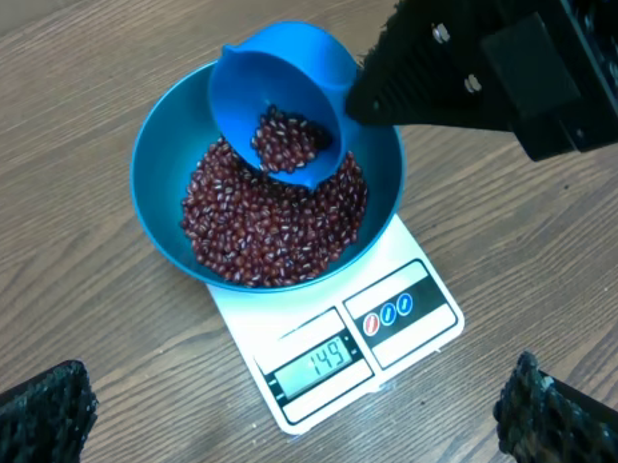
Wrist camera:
- Between point (390, 84) and point (574, 218), how far is it?
a) 1.089 m b) 0.263 m c) 0.129 m d) 0.535 m
- b
- 0.2 m — is point (52, 175) closer than that to the camera?
a) No b) Yes
- a
- i need the depth for the scale at (411, 312)
a) 0.314 m b) 0.540 m
- a
- Looking at this photo, is the scoop at (275, 112) farther from the camera than point (390, 84)?
a) No b) Yes
- b
- Can you tell if point (304, 400) is more than 0.61 m away from the camera?
a) No b) Yes
- a
- Could you tell me how far apart the scale at (411, 312) and the scoop at (275, 112) really are?
a) 0.313 m b) 0.169 m
- b
